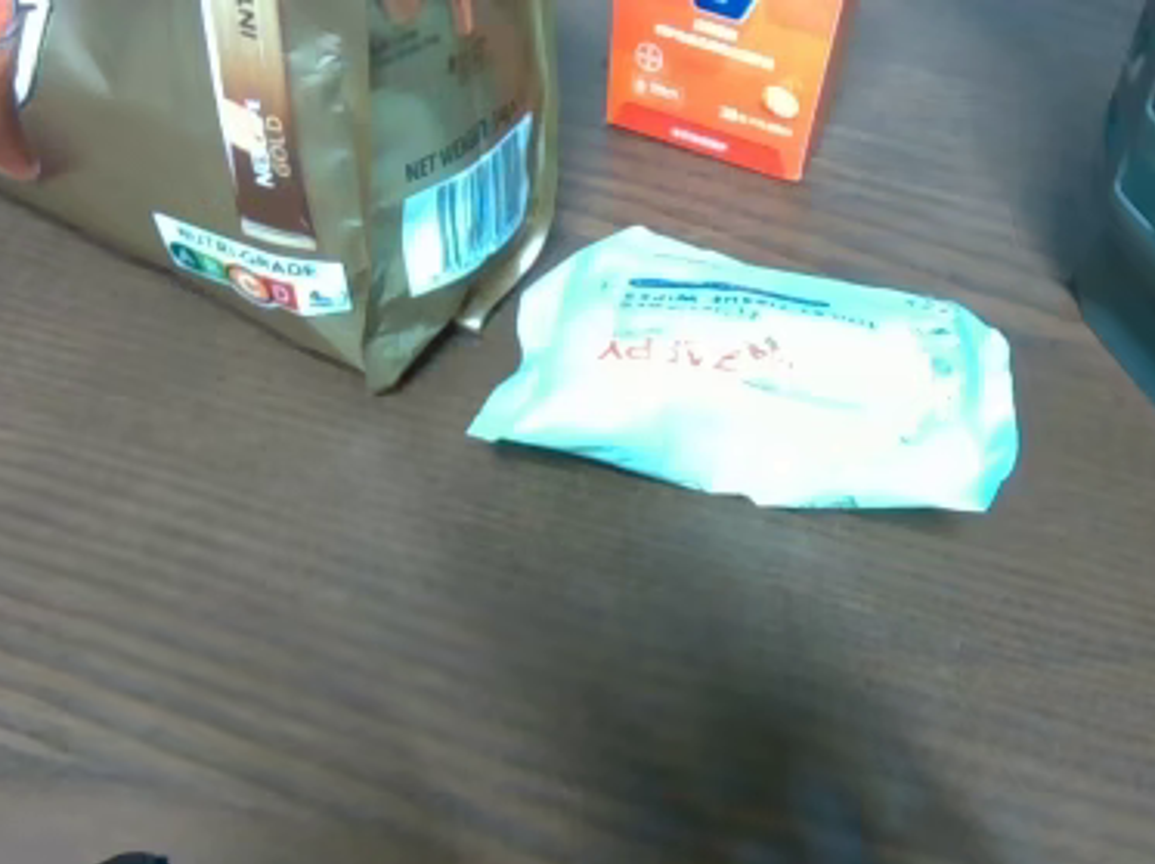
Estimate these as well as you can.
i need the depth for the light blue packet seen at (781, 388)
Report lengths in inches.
Around 9.2 in.
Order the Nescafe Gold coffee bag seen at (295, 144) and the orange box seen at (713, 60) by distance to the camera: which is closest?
The Nescafe Gold coffee bag.
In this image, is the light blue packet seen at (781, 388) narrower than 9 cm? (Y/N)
Y.
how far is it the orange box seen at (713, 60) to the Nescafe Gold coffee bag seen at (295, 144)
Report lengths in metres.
Around 0.151 m.
